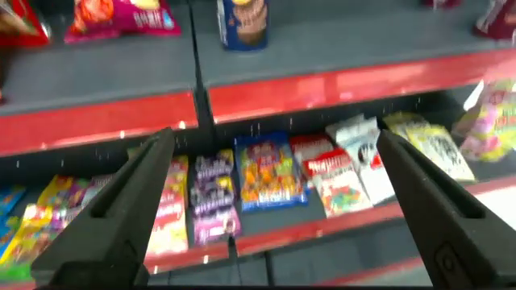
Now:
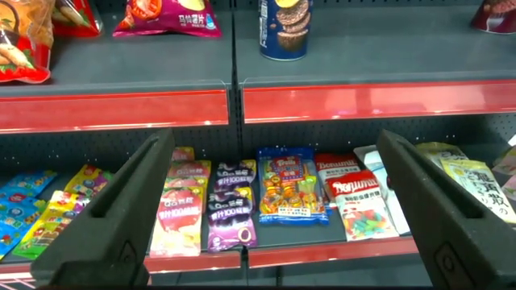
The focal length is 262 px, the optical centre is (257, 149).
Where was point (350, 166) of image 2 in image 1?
[323, 145]
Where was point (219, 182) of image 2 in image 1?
[198, 176]
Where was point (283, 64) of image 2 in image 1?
[246, 60]
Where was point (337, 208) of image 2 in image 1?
[314, 187]
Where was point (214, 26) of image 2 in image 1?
[172, 25]
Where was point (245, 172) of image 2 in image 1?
[223, 163]
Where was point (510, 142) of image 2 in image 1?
[465, 107]
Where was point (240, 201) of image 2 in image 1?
[221, 192]
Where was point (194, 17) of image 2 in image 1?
[150, 17]
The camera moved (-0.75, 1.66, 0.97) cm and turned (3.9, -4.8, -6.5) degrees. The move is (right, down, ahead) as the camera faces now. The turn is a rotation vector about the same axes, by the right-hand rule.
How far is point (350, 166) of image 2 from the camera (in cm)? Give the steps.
In image 1: (323, 145)
Lens distortion: small
With the camera's turn undone = (323, 145) rotated by (-3.9, 4.8, 6.5) degrees = (346, 172)
Disparity in y = 172 - 166 = 6 px, too small to triangulate
Estimated depth ≈ 71.8 cm
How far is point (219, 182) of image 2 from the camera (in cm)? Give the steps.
In image 1: (198, 176)
Lens distortion: small
With the camera's turn undone = (198, 176) rotated by (-3.9, 4.8, 6.5) degrees = (217, 188)
Disparity in y = 188 - 182 = 6 px, too small to triangulate
Estimated depth ≈ 69.6 cm
